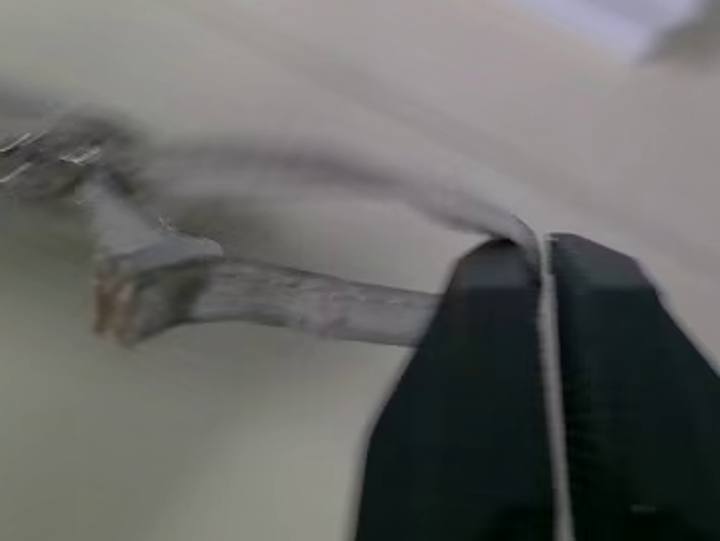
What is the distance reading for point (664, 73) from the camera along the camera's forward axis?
327mm

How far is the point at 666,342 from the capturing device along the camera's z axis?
72 millimetres

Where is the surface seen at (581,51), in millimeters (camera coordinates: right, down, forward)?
(95, -94, 328)

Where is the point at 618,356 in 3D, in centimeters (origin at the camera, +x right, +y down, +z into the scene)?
(2.3, 0.8, 7.1)

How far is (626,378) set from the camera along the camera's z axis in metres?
0.069

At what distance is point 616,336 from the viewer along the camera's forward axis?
0.073 meters

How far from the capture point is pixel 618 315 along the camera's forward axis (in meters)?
0.075

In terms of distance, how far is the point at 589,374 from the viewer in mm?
70

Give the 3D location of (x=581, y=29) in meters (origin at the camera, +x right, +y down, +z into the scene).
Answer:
(0.093, -0.101, 0.320)

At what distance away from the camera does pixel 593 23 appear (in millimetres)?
314

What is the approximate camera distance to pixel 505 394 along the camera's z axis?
6.6 centimetres

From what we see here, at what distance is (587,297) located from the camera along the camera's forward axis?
0.078 meters
